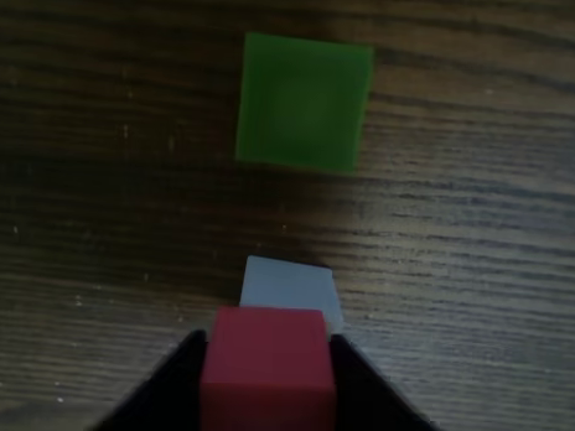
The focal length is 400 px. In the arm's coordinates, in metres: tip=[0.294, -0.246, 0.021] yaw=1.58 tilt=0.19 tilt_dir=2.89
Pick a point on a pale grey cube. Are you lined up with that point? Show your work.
Pale grey cube: at (291, 289)
Going straight down, the gripper lands at: (263, 357)
Offset right in the image ≈ 0.007 m
Offset up in the image ≈ 0.009 m
Image right, in the arm's axes = (cos(yaw), sin(yaw)) = (cos(1.58), sin(1.58)) = (-0.009, 1.000)
Image up, in the arm's axes = (-sin(yaw), cos(yaw)) = (-1.000, -0.009)
Move = offset right · image right + offset up · image up = 0.007 · (-0.009, 1.000) + 0.009 · (-1.000, -0.009) = (-0.009, 0.007) m
New position = tip + move = (0.294, -0.246) + (-0.009, 0.007) = (0.285, -0.239) m
Length of the move = √((-0.009)² + 0.007²) = 0.011 m
Lined up (within 0.02 m)? 0.011 < 0.02, so yes
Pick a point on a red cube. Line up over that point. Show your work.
Red cube: at (264, 356)
Going straight down, the gripper lands at: (263, 357)
Offset right in the image ≈ 0.000 m
Offset up in the image ≈ 0.010 m
Image right, in the arm's axes = (cos(yaw), sin(yaw)) = (cos(1.58), sin(1.58)) = (-0.009, 1.000)
Image up, in the arm's axes = (-sin(yaw), cos(yaw)) = (-1.000, -0.009)
Move = offset right · image right + offset up · image up = 0.000 · (-0.009, 1.000) + 0.010 · (-1.000, -0.009) = (-0.010, 0.000) m
New position = tip + move = (0.294, -0.246) + (-0.010, 0.000) = (0.284, -0.246) m
Length of the move = √((-0.010)² + 0.000²) = 0.010 m
Already lined up (within 0.02 m)? 0.010 < 0.02, so yes
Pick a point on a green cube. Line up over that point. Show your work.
Green cube: at (304, 102)
Going straight down, the gripper lands at: (263, 357)
Offset right in the image ≈ 0.008 m
Offset up in the image ≈ 0.059 m
Image right, in the arm's axes = (cos(yaw), sin(yaw)) = (cos(1.58), sin(1.58)) = (-0.009, 1.000)
Image up, in the arm's axes = (-sin(yaw), cos(yaw)) = (-1.000, -0.009)
Move = offset right · image right + offset up · image up = 0.008 · (-0.009, 1.000) + 0.059 · (-1.000, -0.009) = (-0.059, 0.007) m
New position = tip + move = (0.294, -0.246) + (-0.059, 0.007) = (0.235, -0.239) m
Length of the move = √((-0.059)² + 0.007²) = 0.059 m
Already lined up (within 0.02 m)? 0.059 ≥ 0.02, so no
